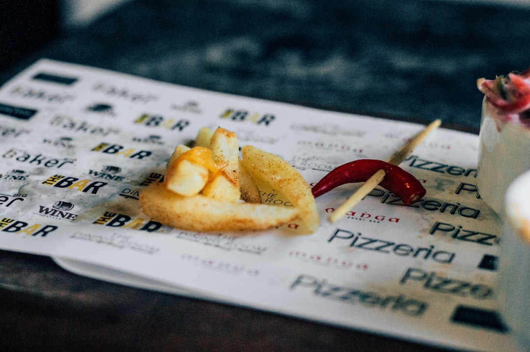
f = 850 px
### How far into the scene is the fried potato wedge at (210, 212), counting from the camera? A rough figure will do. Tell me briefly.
Roughly 18 inches.

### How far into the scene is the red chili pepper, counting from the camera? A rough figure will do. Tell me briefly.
Roughly 20 inches.

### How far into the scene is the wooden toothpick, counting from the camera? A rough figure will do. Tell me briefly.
Roughly 20 inches.

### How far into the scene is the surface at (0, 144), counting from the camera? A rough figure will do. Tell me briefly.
Roughly 22 inches.

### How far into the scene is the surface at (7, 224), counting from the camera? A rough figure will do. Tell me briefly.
Roughly 19 inches.

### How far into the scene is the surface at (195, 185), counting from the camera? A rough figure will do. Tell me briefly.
Roughly 18 inches.

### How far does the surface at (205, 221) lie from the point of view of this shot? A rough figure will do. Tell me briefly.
Looks like 18 inches.

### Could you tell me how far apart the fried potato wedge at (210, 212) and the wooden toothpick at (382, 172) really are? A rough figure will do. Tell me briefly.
They're about 4 inches apart.

